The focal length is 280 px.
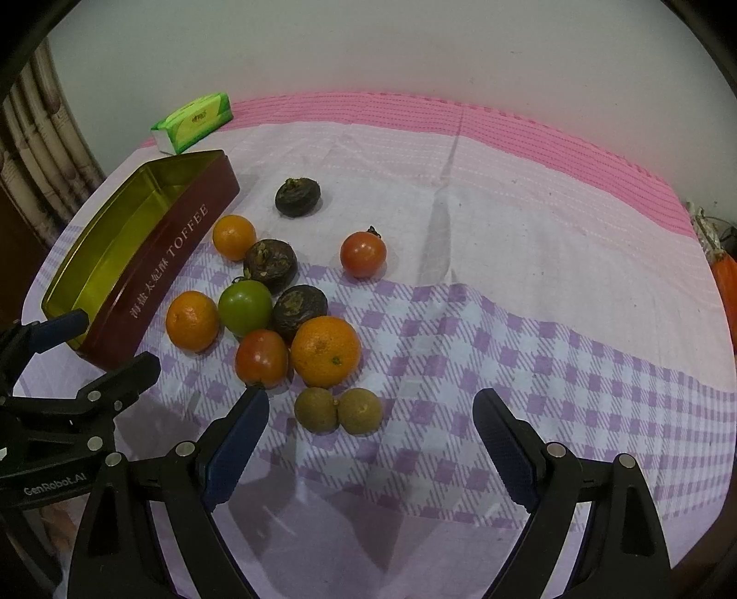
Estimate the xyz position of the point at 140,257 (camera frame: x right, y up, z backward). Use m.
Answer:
(-0.179, 0.042, -0.164)

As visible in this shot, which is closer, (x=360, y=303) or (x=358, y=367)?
(x=358, y=367)

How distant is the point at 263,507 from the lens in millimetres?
127

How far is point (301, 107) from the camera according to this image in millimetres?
386

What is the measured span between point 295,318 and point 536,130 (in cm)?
46.2

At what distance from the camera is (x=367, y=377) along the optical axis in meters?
0.165

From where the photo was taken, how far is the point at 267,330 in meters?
0.160

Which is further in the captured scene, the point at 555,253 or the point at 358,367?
the point at 555,253

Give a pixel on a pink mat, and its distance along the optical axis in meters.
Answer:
(507, 134), 0.319 meters

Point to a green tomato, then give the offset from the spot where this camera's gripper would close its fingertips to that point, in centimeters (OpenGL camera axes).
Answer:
(245, 308), offset (-7.5, 3.9, -2.9)

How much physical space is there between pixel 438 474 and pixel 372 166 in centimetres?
27.9

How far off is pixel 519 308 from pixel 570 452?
0.136 metres

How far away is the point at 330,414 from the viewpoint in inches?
5.48

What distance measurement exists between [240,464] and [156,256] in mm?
193

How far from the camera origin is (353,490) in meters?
0.133

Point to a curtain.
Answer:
[37, 152]

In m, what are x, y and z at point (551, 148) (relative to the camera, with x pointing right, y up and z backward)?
(0.275, 0.249, -0.311)

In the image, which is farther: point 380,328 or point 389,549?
point 380,328

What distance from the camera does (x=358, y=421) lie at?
0.134 m

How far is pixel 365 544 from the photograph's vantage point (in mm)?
117

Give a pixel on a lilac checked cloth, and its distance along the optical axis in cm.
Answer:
(530, 369), 16.1 cm
